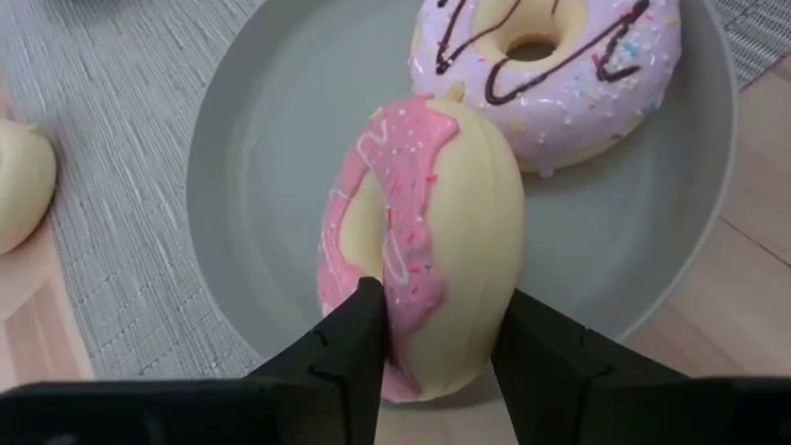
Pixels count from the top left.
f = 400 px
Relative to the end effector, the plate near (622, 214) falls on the right.
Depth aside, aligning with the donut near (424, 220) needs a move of 0.005m left and 0.028m up.
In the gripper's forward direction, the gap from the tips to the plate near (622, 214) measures 0.023m.
